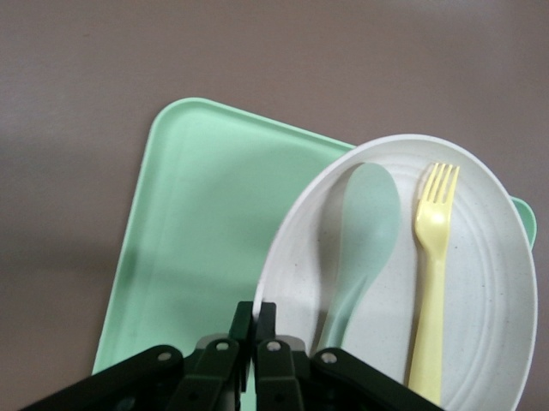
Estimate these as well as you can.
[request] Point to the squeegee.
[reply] The camera can't see the squeegee from here.
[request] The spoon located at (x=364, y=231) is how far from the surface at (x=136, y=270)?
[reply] Estimated: 17.6 cm.
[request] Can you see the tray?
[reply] Yes.
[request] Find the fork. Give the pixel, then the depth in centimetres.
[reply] (x=431, y=265), 21.3 cm
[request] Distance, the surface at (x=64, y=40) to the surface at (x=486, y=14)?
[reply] I get 36.3 cm.
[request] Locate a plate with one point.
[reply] (x=484, y=291)
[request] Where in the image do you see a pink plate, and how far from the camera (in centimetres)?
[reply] I can't answer that: there isn't a pink plate in the photo.
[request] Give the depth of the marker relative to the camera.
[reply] I can't tell, because I don't see any marker.
